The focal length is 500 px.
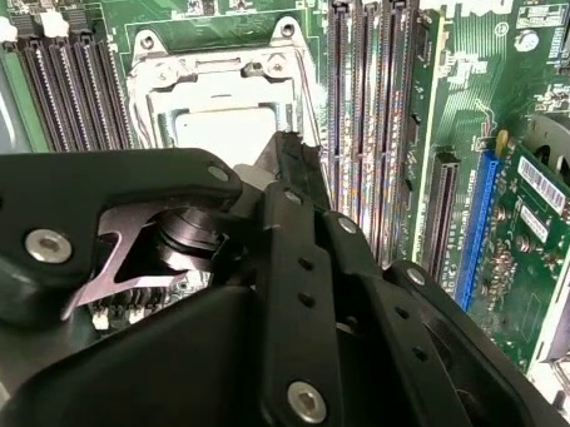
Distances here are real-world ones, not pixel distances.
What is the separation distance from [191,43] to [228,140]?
0.042 metres

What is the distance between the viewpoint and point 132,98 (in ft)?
0.671

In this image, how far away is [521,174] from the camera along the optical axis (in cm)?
19.8

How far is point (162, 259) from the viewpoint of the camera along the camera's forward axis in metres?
0.111

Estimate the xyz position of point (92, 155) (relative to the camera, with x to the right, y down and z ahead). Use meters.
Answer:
(-0.039, -0.012, 0.098)

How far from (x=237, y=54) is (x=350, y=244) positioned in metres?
0.105

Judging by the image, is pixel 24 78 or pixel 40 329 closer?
pixel 40 329

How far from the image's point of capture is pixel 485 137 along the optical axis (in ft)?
0.737

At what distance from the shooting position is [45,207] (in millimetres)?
79

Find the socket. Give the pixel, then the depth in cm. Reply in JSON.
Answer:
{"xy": [214, 85], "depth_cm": 20.0}

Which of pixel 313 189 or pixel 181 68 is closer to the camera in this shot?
pixel 313 189

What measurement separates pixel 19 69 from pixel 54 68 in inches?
0.60

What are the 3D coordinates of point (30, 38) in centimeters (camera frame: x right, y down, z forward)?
(-9.5, -6.6, 18.2)

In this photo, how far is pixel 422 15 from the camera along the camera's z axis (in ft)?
0.608

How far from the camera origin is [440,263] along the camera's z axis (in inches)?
9.85

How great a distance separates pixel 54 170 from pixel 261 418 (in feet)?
0.189

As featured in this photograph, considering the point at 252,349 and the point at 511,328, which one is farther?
the point at 511,328

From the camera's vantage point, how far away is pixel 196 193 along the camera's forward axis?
0.358 ft
